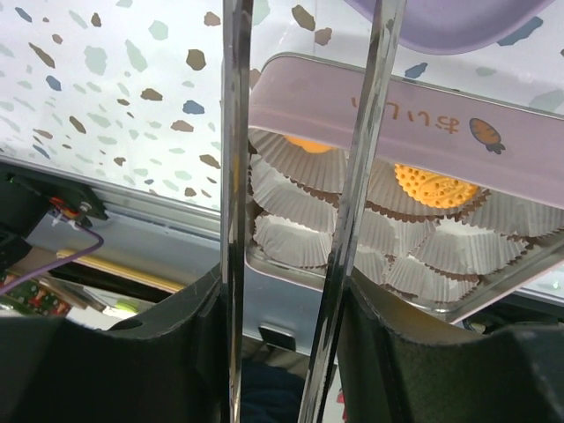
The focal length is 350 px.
Operator: To bring the orange cookie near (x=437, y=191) within the gripper's grasp, should the gripper travel toward the camera image's left side?
Robot: no
Operator: Which half of a non-mirrored copy of this photo contains the orange cookie, left or right?
Robot: right
Operator: If the centre marker had to be moved to sit on the lilac tray near (x=437, y=26), should the marker go left or right?
Robot: right
